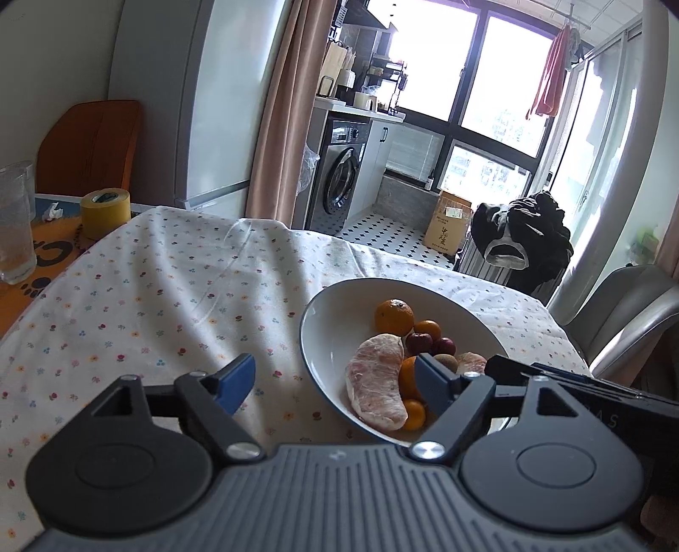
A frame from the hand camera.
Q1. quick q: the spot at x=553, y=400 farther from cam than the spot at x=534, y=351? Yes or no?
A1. No

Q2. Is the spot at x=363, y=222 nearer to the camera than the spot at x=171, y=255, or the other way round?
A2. The spot at x=171, y=255

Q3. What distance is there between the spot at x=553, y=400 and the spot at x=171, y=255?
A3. 39 cm

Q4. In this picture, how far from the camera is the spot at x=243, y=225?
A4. 46 cm

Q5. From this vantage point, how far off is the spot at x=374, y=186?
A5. 257 cm

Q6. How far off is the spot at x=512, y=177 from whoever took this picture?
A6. 232 cm

